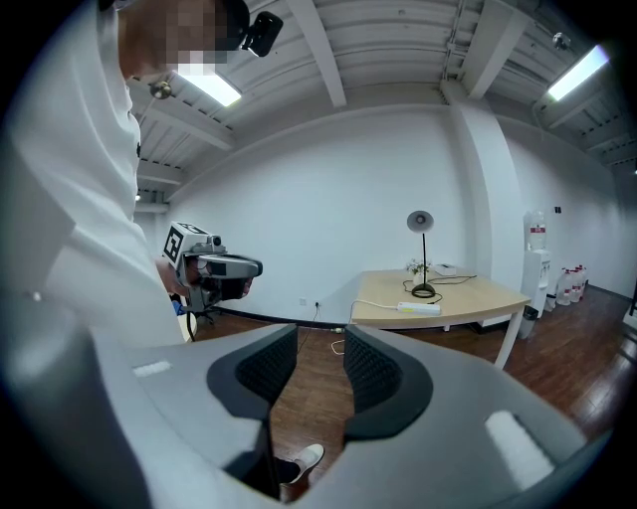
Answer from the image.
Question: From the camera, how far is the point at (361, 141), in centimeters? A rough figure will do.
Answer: 143

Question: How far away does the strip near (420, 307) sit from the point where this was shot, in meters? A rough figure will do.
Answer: 0.59

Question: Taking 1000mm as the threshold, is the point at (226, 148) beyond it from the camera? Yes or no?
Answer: yes

